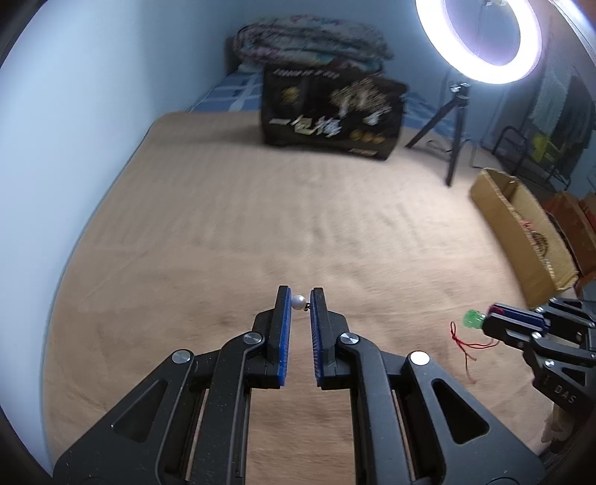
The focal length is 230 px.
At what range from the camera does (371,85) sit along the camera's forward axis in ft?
0.944

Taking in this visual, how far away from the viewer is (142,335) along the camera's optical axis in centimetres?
15.8

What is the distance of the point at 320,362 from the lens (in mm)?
73

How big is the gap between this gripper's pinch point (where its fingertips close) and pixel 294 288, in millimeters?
79

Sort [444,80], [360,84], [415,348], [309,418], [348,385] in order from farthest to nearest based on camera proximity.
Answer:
[444,80] → [360,84] → [415,348] → [309,418] → [348,385]

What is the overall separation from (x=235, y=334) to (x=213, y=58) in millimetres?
922

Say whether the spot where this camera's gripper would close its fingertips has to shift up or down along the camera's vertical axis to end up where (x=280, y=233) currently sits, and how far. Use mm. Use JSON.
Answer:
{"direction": "up", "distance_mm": 37}

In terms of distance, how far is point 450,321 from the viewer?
192 mm

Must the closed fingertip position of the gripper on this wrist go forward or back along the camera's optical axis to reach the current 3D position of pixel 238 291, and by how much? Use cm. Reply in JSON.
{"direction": "forward", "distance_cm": 7.0}

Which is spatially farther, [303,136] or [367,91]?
[303,136]

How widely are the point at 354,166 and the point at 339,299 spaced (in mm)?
229

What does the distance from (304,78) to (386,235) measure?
0.260 meters

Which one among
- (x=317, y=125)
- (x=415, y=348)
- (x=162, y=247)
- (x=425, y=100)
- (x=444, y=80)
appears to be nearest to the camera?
(x=415, y=348)

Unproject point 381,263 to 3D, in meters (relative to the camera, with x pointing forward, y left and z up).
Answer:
(0.234, -0.090, -0.030)

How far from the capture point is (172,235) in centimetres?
23.2

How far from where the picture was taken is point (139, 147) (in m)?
0.345

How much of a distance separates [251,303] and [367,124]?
0.318 m

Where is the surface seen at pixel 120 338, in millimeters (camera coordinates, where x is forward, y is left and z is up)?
(150, 166, -96)

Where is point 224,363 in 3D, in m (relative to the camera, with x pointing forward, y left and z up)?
(0.067, 0.025, -0.044)

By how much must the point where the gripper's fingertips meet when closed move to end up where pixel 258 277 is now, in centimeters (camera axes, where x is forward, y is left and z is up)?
(8.1, 3.7, -0.5)

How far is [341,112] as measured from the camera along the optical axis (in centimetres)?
32.6

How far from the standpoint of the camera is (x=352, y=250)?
24.3 cm

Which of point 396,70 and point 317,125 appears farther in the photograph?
point 396,70

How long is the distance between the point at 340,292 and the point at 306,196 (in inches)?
5.30

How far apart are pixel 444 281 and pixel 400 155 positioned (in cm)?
27.8

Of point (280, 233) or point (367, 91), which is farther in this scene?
point (367, 91)

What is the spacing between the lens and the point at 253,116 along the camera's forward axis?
0.442m
